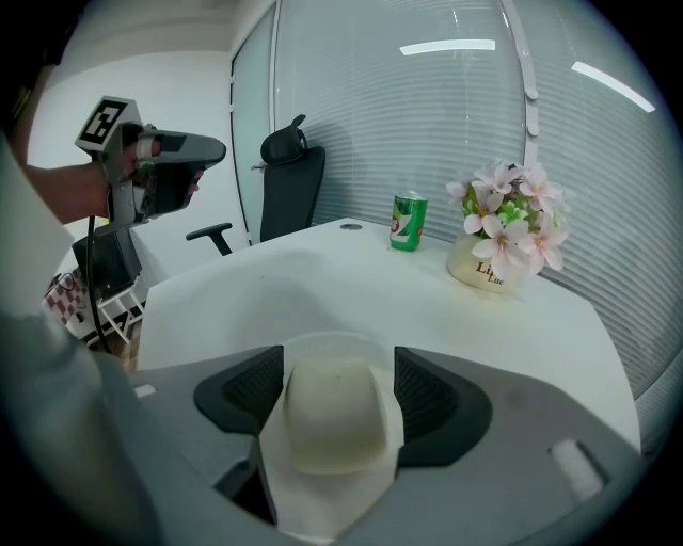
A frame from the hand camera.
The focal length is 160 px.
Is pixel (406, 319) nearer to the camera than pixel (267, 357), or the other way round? Pixel (267, 357).
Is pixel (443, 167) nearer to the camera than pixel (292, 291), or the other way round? Pixel (292, 291).
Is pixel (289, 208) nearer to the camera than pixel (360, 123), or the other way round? Pixel (360, 123).
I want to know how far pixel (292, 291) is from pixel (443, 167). 49.2 centimetres.
